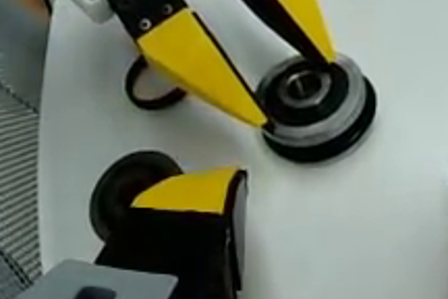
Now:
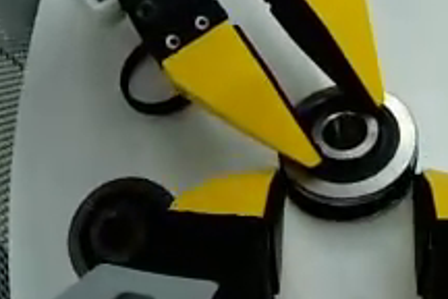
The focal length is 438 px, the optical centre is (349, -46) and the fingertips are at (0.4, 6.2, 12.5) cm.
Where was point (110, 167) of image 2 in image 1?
[125, 146]
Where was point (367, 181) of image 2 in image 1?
[323, 122]
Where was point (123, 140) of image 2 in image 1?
[132, 129]
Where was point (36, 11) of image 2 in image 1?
[47, 37]
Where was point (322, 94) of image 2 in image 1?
[288, 61]
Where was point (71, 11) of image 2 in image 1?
[80, 28]
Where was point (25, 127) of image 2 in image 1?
[48, 134]
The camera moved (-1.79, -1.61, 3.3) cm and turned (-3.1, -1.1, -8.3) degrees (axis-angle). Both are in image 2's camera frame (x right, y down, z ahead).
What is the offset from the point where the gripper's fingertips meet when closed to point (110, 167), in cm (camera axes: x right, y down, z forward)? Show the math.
Match in image 1: (125, 146)
Lens distortion: too large to triangulate
Estimated depth ≈ 13.4 cm
Right of the camera ≈ -9.0 cm
Down from the camera ≈ 8.1 cm
From the fingertips = (right, down, depth) - fingertips = (-9.0, 8.1, 13.4) - (0.4, 6.2, 12.5) = (-9.4, 1.9, 0.9) cm
If I closed now, would that point be between the fingertips? no
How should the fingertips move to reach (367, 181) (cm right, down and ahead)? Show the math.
Match in image 1: (323, 122)
Lens distortion: too large to triangulate
Estimated depth ≈ 11.1 cm
Right of the camera ≈ 0.5 cm
Down from the camera ≈ 6.3 cm
From the fingertips = (right, down, depth) - fingertips = (0.5, 6.3, 11.1) - (0.4, 6.2, 12.5) = (0.1, 0.1, -1.4) cm
If I closed now, would that point be between the fingertips? yes
